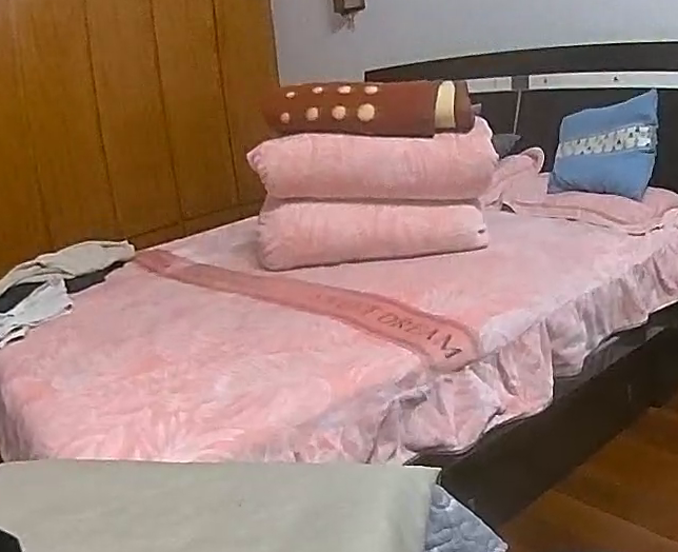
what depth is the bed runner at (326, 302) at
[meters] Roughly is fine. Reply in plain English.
Somewhere near 1.4 meters.
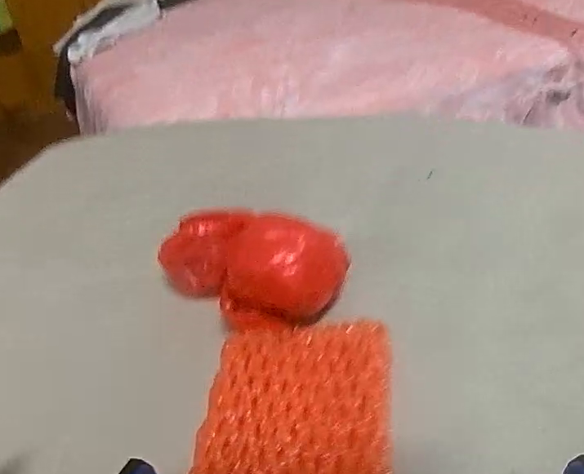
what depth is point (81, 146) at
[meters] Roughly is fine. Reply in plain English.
Somewhere near 0.5 meters.
